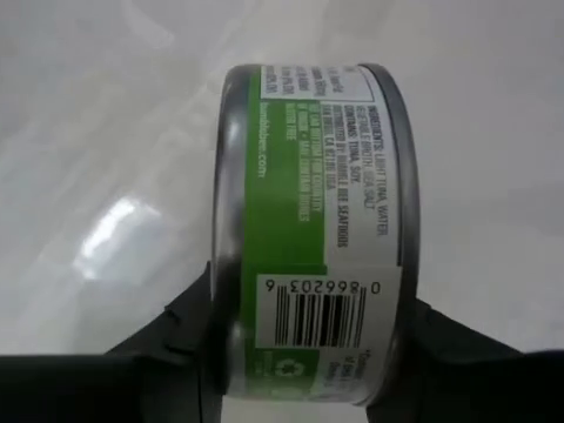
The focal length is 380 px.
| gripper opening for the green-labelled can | 3.7 cm |
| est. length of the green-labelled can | 7.1 cm |
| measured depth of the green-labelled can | 6.6 cm |
